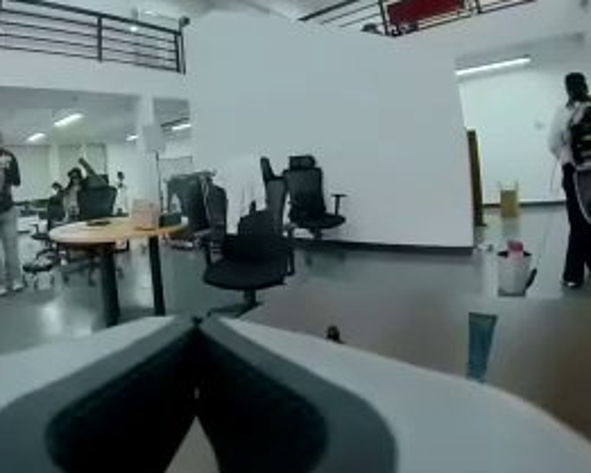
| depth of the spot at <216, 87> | 456.4 centimeters |
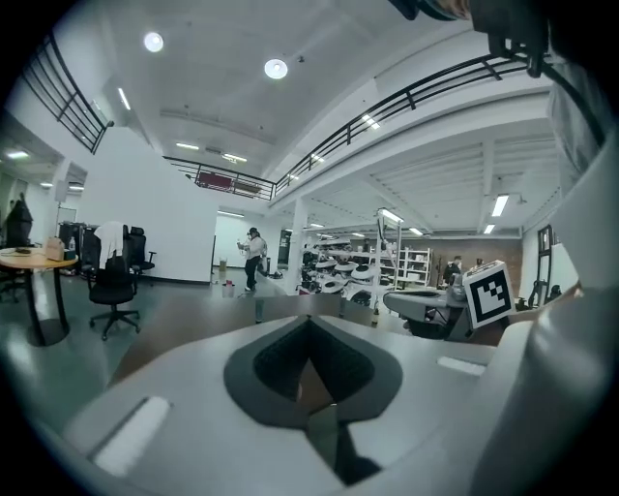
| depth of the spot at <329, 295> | 118.1 centimeters |
